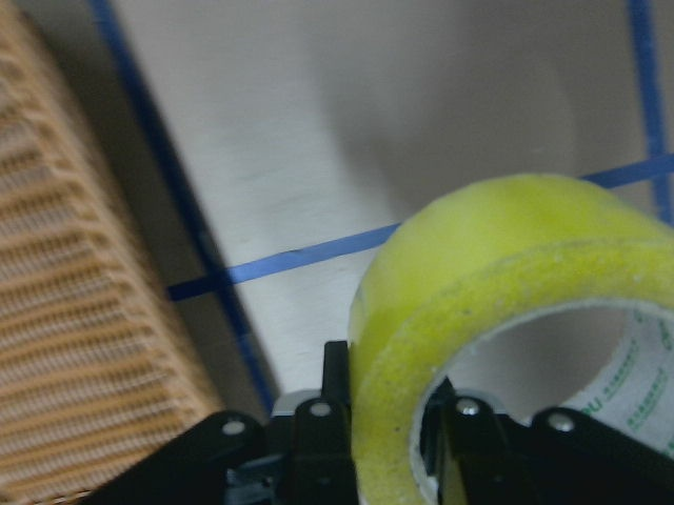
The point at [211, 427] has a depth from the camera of 10 centimetres.
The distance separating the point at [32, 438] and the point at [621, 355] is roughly 32 centimetres.
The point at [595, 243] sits 10 centimetres from the camera.
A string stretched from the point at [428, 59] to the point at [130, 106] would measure 15 centimetres.
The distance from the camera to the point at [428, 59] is 23 centimetres.
